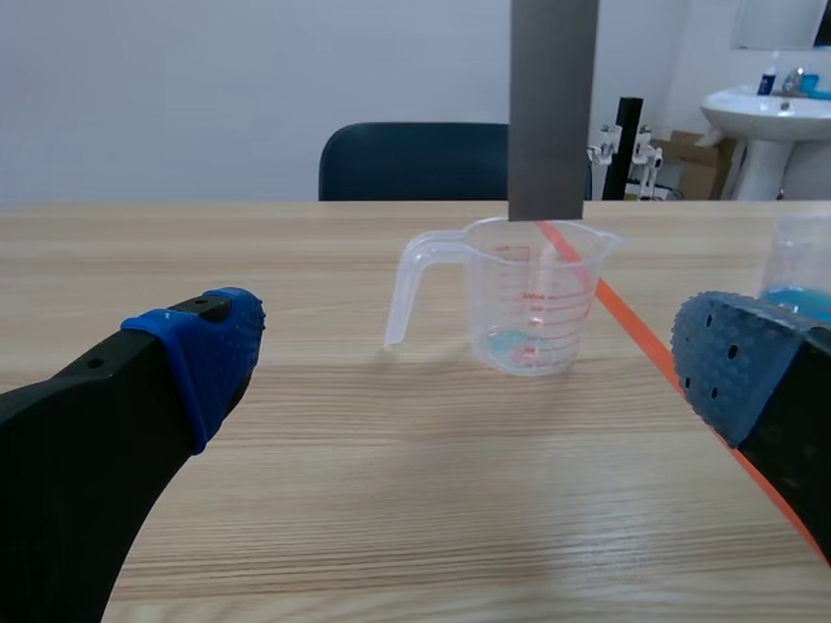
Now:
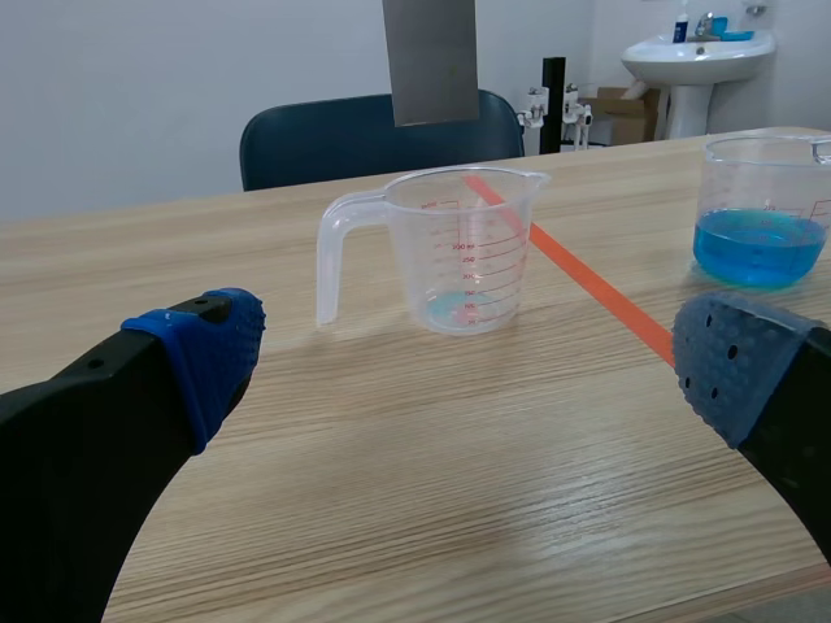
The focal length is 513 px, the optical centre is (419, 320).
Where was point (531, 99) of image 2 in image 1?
[603, 136]
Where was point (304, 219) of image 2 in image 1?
[376, 237]
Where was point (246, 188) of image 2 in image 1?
[321, 198]
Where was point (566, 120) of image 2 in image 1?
[636, 160]
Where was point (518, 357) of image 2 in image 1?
[569, 404]
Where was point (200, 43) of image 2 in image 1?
[296, 54]
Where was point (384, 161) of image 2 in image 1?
[455, 187]
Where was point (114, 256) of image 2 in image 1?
[201, 249]
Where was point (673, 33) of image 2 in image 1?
[758, 85]
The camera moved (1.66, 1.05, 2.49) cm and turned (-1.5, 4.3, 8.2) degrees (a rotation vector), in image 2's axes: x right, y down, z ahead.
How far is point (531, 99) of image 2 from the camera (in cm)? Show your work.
Match in image 1: (603, 136)
Lens distortion: small
Corrected for the turn = (603, 136) rotated by (1.5, -4.3, -8.2) degrees = (534, 103)
Shift in y = 103 − 99 = 4 px, too small to triangulate
Estimated depth ≈ 191.4 cm
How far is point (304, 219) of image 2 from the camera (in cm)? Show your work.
Match in image 1: (376, 237)
Lens distortion: small
Corrected for the turn = (376, 237) rotated by (1.5, -4.3, -8.2) degrees = (324, 232)
Shift in x = 324 − 304 = 20 px
Pixels from centre = 324 − 419 = -95 px
Depth = (focal length × move right − pixels from centre × move ahead) / shift = (513 × 1.66 − (-95) × 2.49) / 20 = (851.58 − (-236.55)) / 20 = 1088.13 / 20 = 54.4 cm
